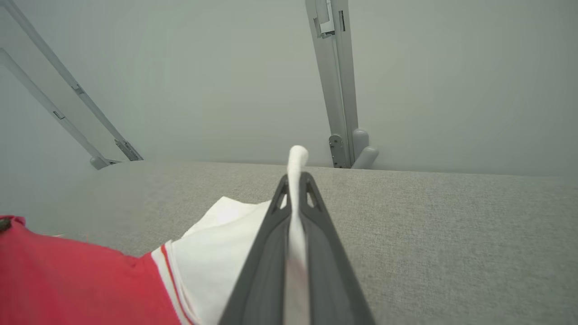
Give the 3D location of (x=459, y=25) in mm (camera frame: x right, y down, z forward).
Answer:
(286, -227, 358)

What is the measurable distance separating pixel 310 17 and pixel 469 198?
1.335 ft

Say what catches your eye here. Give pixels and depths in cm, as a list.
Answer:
- pale wall (451,68): 40.3 cm

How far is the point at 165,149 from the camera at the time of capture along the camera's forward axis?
0.953 metres

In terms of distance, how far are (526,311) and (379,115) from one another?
440 millimetres

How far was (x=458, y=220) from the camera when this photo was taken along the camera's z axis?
7.92 inches

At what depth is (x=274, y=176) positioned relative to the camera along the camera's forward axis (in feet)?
1.073

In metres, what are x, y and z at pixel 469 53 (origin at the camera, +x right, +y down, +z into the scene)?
(0.319, -0.188, 0.377)

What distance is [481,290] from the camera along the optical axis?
0.154 metres

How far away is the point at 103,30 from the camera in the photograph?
0.636m

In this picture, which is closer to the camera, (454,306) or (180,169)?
(454,306)

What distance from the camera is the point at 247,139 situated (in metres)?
0.722

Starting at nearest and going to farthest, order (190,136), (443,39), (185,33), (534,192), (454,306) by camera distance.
1. (454,306)
2. (534,192)
3. (443,39)
4. (185,33)
5. (190,136)

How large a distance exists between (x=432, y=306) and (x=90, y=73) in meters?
1.128

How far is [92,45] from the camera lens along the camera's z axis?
27.22 inches

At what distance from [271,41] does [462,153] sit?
501mm

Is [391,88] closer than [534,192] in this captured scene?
No

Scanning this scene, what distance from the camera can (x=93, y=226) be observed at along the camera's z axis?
337 mm
